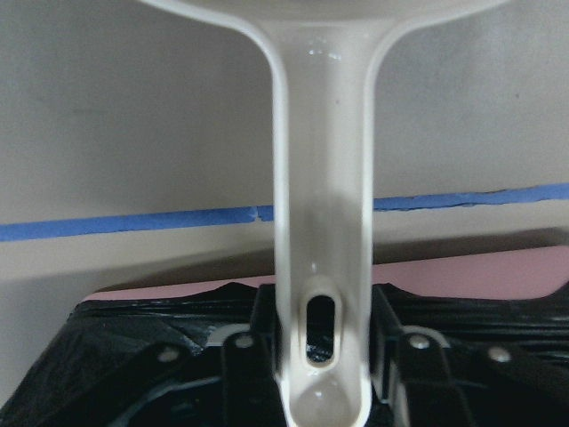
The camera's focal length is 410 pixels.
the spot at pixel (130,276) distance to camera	0.213 m
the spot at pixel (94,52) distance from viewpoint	0.174 m
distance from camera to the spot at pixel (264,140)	0.198 m
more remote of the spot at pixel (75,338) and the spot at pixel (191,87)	The spot at pixel (191,87)
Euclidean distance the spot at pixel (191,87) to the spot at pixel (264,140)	0.041 m
